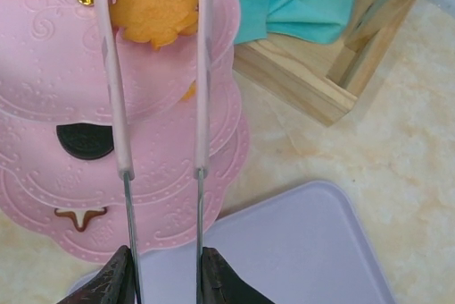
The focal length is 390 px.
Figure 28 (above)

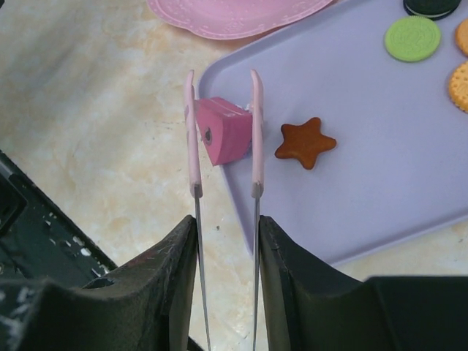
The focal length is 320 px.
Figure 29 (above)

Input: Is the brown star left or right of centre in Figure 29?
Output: Right
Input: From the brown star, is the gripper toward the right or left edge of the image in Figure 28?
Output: Right
